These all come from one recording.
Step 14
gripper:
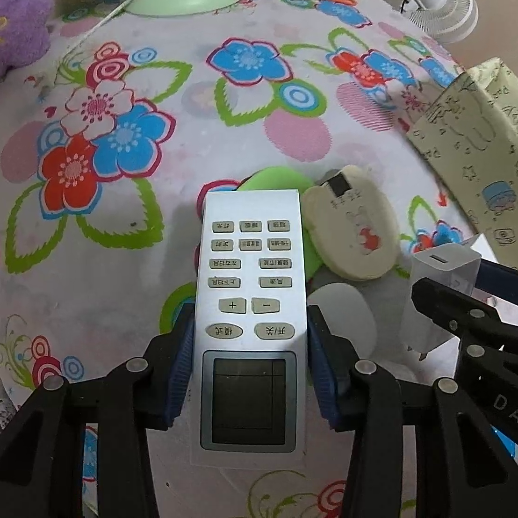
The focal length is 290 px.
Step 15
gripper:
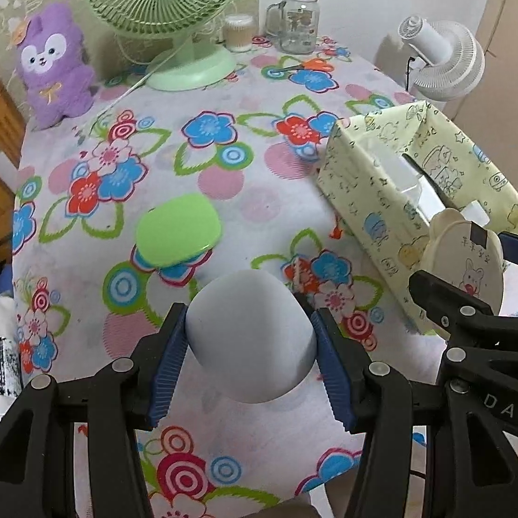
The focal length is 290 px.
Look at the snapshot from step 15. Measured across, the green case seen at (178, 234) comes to 0.094 m.
